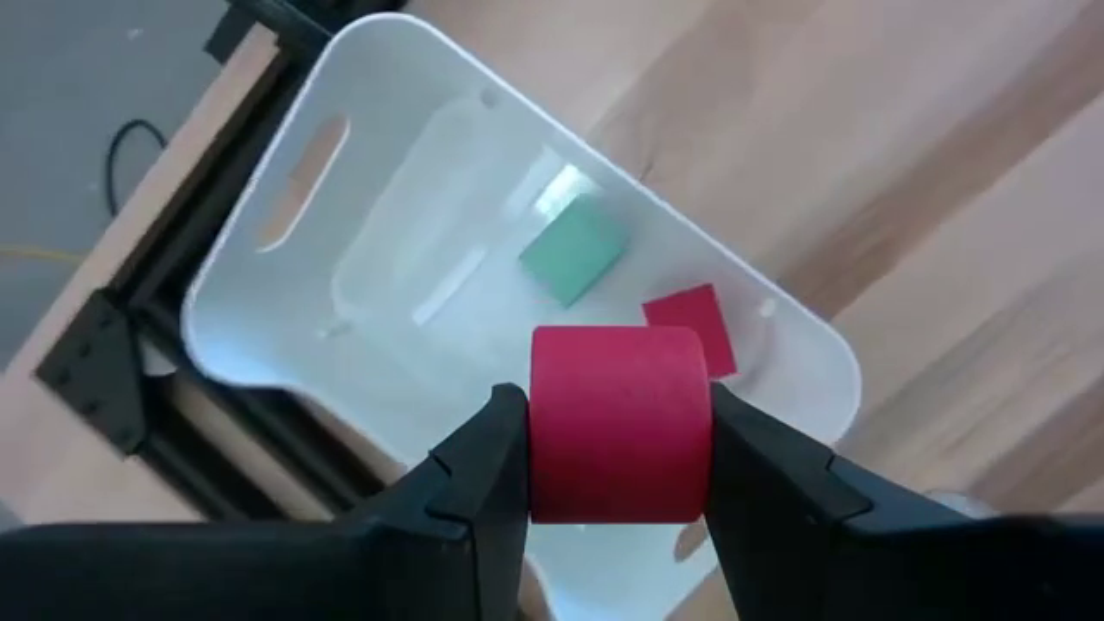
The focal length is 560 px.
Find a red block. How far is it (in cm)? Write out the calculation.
Position in the image: (620, 423)
Endpoints: (620, 326), (620, 521)
Size in pixels = 521 - 326 = 195 px
Physical size: about 3.2 cm
Depth = focal length * physical size / size in pixels = 560 * 3.2 / 195 = 9.2 cm
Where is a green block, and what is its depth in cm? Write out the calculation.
Position in the image: (573, 254)
Endpoints: (543, 284), (611, 212)
Size in pixels = sqrt((611 - 543)^2 + (284 - 212)^2) = 99 px
Physical size: about 4.3 cm
Depth = focal length * physical size / size in pixels = 560 * 4.3 / 99 = 24.3 cm
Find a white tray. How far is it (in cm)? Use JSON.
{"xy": [311, 259], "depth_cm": 24.1}
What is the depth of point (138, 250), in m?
0.250
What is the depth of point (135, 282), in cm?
25.5
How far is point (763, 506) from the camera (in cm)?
7.3
